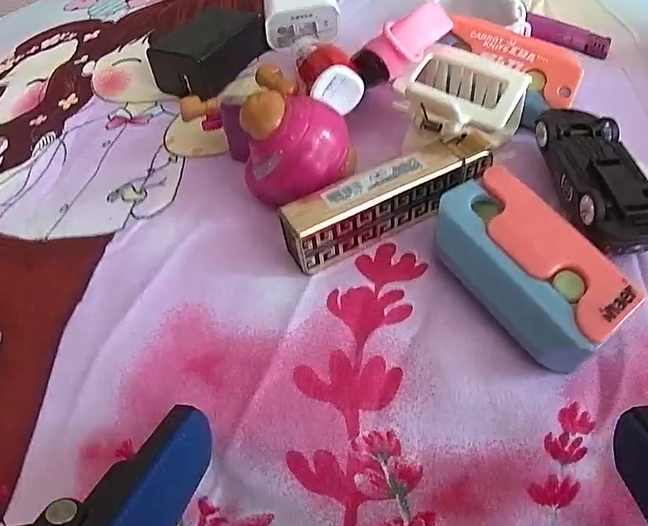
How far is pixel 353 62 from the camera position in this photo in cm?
19.0

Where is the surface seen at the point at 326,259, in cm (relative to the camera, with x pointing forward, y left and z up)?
(15.7, -0.1, 0.1)

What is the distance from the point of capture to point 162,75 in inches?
9.18

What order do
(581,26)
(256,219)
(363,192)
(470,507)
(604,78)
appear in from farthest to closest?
(581,26) → (604,78) → (256,219) → (363,192) → (470,507)

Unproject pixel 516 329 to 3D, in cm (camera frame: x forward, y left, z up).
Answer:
(13.1, -5.6, -2.0)

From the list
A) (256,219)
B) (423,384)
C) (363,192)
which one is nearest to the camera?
(423,384)

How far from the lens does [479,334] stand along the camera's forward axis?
13.7cm

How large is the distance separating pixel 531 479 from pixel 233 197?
144 mm

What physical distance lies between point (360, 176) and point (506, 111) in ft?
0.216

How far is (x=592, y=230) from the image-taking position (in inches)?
5.44

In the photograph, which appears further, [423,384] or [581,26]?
[581,26]

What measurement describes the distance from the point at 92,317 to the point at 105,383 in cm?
2.7

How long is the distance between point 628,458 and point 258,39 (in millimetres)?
255

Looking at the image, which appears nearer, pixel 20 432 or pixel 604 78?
pixel 20 432

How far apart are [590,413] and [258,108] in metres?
0.145

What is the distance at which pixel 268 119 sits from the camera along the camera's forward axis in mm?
157

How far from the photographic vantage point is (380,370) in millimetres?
135

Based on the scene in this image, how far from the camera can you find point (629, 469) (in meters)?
0.084

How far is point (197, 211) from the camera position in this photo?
0.182 m

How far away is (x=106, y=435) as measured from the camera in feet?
0.428

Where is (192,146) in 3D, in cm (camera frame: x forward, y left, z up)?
(20.9, 6.1, 5.3)

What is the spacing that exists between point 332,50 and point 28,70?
0.238 m

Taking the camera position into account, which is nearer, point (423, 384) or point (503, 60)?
point (423, 384)
